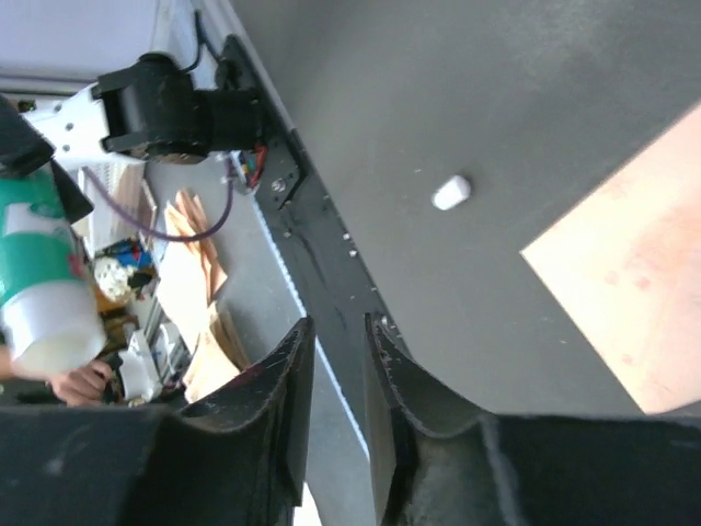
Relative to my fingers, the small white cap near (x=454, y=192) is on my right.
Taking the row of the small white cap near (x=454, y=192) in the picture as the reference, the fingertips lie below it.
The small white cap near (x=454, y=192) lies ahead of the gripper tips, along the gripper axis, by 14.1 centimetres.
